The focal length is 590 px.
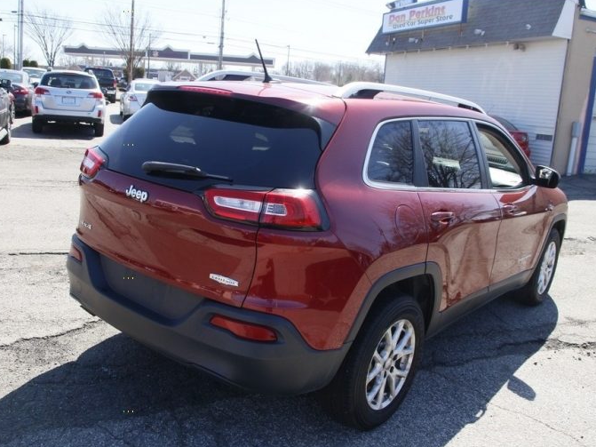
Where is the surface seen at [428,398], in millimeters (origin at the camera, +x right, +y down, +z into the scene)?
(828, 1110, 3746)

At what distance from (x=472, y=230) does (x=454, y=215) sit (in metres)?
0.30

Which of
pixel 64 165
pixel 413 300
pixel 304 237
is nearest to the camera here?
pixel 304 237

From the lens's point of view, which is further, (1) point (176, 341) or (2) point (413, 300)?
(2) point (413, 300)

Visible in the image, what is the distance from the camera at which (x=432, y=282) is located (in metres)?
3.60

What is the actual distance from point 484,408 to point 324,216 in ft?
6.08

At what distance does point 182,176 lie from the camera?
288cm

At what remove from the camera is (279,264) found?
8.73ft

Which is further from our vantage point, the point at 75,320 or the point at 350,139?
the point at 75,320

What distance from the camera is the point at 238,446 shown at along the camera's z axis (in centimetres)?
306

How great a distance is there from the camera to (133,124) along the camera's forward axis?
3421 mm

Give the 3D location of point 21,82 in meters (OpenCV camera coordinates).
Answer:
(-9.55, -4.88, 20.66)

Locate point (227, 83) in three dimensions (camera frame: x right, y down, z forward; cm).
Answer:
(-40, -79, 339)

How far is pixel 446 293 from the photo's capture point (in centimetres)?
375

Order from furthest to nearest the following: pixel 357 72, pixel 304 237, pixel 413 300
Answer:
pixel 357 72 > pixel 413 300 > pixel 304 237

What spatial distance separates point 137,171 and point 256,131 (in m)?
0.68

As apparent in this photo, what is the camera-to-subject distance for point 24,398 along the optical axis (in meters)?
3.32

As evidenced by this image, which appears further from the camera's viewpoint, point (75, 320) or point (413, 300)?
point (75, 320)

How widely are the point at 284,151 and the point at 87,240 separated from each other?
1.35 meters

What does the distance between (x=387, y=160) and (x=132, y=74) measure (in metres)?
53.1

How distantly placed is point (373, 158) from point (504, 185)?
77.9 inches

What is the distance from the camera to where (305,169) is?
2801mm

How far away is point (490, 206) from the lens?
13.6 ft
